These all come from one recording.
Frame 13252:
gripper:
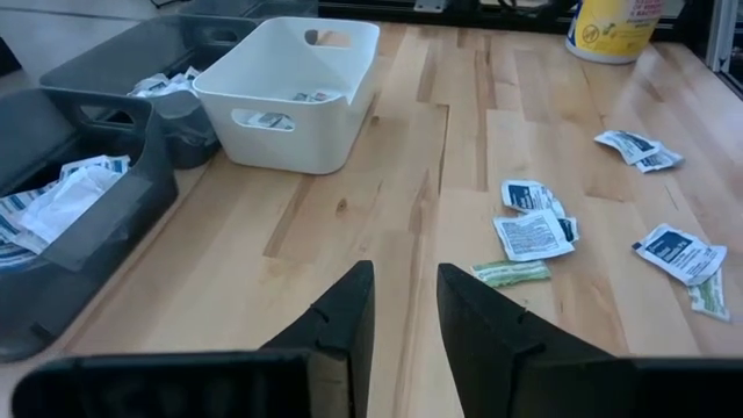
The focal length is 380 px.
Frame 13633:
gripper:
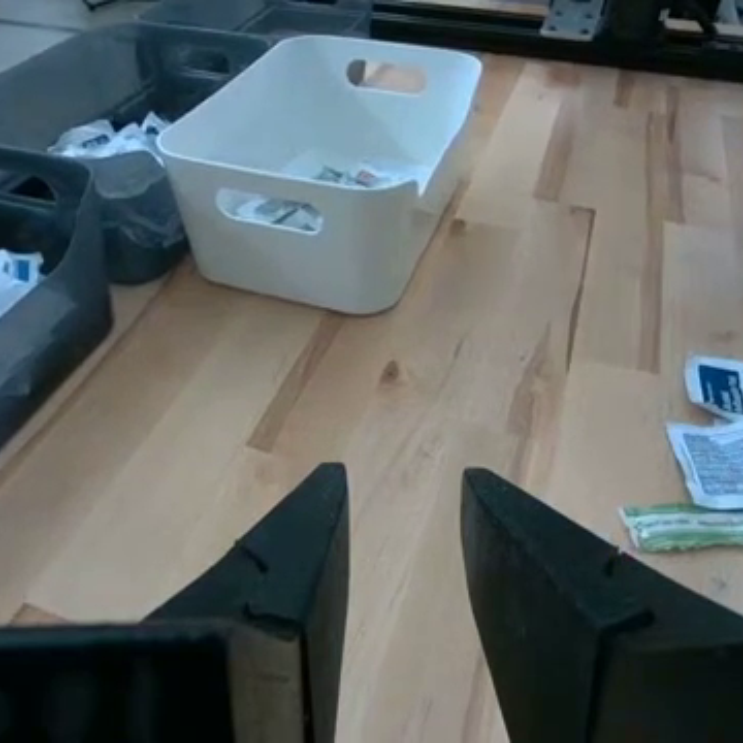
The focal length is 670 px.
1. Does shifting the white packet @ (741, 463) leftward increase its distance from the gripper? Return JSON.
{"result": false}
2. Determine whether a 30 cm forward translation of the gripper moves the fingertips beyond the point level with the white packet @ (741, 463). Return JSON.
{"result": true}
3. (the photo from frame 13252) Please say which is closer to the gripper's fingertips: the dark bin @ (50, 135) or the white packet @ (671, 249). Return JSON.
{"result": "white packet"}
